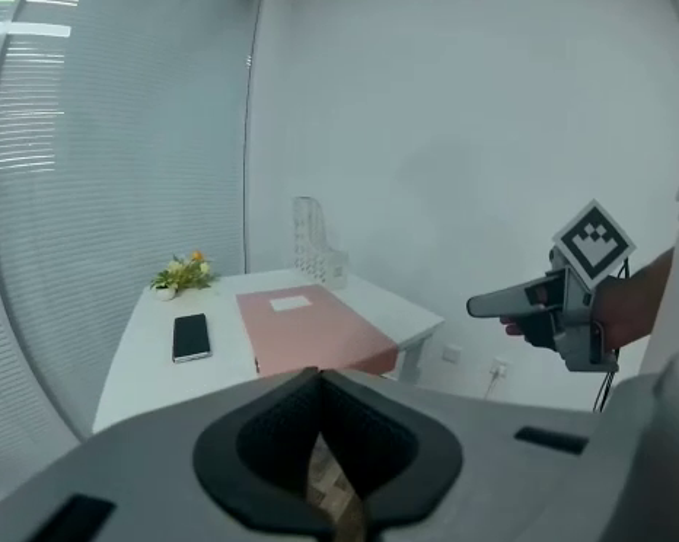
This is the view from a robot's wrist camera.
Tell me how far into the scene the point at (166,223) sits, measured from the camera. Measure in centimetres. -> Roughly 75.2 cm from the viewpoint.
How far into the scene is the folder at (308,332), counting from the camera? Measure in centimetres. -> It's about 40.4 cm away.
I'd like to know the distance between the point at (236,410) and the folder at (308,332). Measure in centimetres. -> ~34.9 cm
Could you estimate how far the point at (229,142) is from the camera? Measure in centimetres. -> Approximately 91.6 cm.
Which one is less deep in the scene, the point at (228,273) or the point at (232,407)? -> Looks like the point at (232,407).
